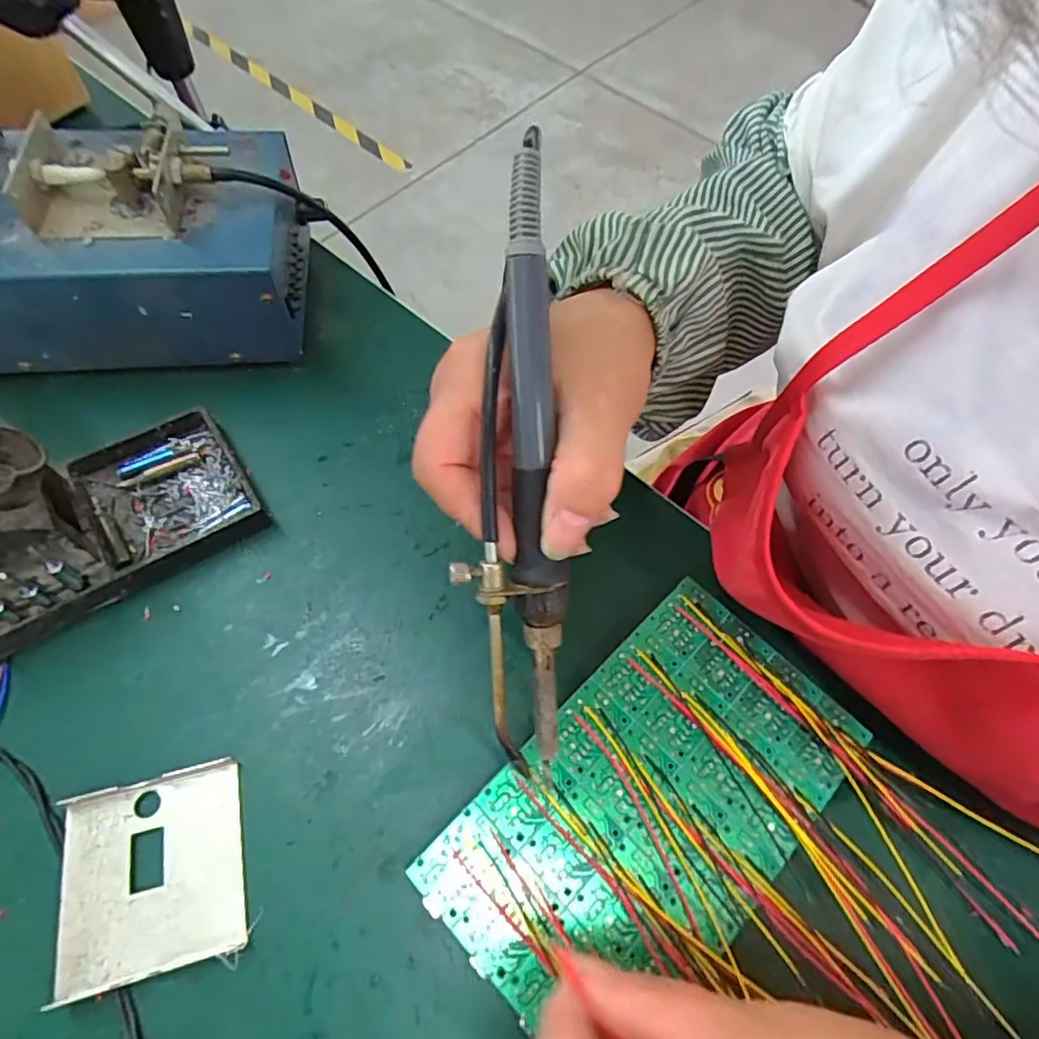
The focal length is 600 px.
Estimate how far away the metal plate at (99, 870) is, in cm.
23.3
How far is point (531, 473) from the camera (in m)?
0.19
